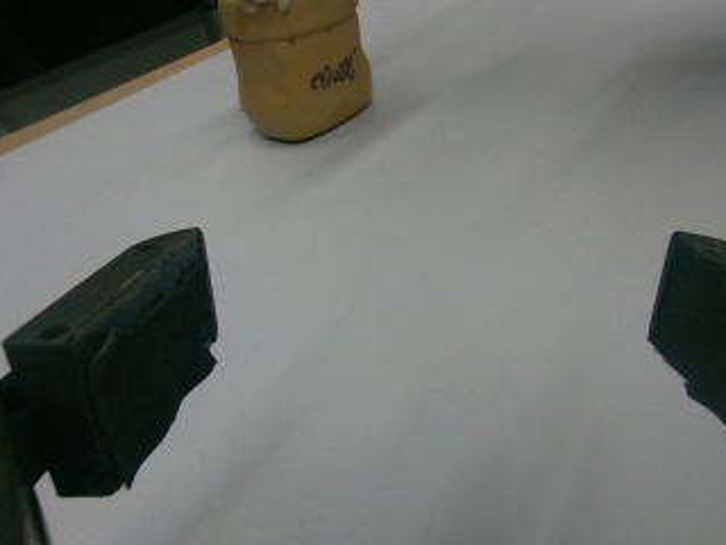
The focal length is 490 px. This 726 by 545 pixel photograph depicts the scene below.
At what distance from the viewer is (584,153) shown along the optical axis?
0.246 metres

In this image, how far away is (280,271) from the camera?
22.0 centimetres

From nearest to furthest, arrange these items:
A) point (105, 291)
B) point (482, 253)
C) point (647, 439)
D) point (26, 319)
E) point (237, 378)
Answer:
point (105, 291)
point (647, 439)
point (237, 378)
point (482, 253)
point (26, 319)

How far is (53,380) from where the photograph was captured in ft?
0.223

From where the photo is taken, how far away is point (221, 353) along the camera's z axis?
191 millimetres

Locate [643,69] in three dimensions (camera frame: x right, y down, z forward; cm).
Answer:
(18.1, -13.1, 30.3)

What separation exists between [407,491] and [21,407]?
10.1 centimetres

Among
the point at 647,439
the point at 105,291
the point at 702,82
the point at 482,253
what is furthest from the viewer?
the point at 702,82

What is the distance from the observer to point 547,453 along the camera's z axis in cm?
13.9

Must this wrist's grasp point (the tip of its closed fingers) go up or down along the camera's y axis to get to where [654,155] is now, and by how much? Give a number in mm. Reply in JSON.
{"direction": "up", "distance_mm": 54}

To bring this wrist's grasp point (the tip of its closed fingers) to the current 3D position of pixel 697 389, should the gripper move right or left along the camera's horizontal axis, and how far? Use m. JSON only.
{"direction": "right", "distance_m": 0.045}

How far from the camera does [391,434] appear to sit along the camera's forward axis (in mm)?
153

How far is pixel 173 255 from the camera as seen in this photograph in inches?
3.50

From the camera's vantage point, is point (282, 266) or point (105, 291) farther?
point (282, 266)

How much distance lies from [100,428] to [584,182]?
0.222 meters

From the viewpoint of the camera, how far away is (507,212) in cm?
22.2

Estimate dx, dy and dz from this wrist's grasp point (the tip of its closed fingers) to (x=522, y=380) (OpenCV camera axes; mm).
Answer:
(40, 40, 51)

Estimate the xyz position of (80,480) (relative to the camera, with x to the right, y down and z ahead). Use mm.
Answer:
(-40, 30, 73)

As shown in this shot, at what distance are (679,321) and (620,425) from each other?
0.232 ft

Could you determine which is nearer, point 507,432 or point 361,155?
point 507,432

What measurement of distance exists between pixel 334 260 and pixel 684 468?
148mm

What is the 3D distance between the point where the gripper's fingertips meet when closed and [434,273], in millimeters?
96

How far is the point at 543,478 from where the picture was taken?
134 mm

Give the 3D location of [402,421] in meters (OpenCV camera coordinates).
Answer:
(0.013, 0.047, 0.156)

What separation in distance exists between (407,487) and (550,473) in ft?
0.133

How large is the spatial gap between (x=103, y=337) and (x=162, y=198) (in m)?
0.233

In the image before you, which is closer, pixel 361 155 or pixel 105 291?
pixel 105 291
